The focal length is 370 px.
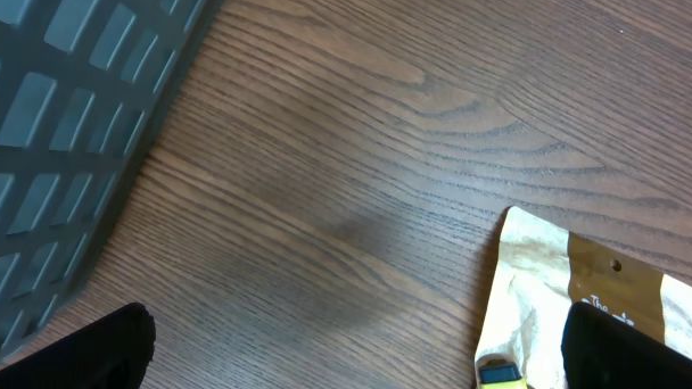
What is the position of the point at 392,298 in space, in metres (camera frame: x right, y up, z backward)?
(0.030, -0.068, -0.240)

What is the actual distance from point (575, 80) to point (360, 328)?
0.215 meters

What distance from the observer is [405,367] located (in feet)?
0.788

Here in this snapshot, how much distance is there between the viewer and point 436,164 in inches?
9.42

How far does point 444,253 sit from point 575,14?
0.179m

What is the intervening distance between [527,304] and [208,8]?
0.867 ft

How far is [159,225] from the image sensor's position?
0.241m

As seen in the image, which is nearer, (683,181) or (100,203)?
(100,203)

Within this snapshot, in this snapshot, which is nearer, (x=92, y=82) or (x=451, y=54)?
(x=92, y=82)

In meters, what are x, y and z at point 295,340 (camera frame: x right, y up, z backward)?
(-0.033, -0.095, -0.241)

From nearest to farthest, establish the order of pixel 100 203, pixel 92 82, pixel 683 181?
pixel 92 82 → pixel 100 203 → pixel 683 181

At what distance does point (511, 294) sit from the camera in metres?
0.222

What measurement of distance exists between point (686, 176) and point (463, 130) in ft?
0.497

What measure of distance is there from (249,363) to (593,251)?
0.234 meters

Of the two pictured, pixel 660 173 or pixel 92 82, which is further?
pixel 660 173

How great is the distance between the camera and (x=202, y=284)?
0.791 ft

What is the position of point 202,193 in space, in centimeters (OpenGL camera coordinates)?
(-9.3, 0.0, -24.1)

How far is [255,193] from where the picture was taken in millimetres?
240

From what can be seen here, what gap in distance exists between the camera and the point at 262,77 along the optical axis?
0.787 feet

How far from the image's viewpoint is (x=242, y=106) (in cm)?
24.0

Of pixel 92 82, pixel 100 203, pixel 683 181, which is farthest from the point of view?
pixel 683 181

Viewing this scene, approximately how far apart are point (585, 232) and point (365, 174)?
14.9 cm

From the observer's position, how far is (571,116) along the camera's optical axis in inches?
9.39
